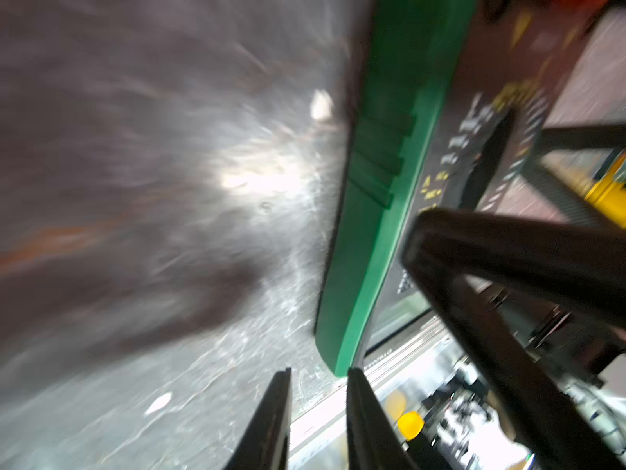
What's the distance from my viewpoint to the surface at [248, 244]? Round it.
The camera is 8 cm from the surface at [248, 244].
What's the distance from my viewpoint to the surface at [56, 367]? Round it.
The camera is 7 cm from the surface at [56, 367].
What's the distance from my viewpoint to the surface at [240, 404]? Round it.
The camera is 14 cm from the surface at [240, 404].
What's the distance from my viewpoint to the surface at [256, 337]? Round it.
The camera is 11 cm from the surface at [256, 337].
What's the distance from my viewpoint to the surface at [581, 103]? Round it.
The camera is 18 cm from the surface at [581, 103].
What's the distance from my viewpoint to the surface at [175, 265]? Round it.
The camera is 7 cm from the surface at [175, 265].
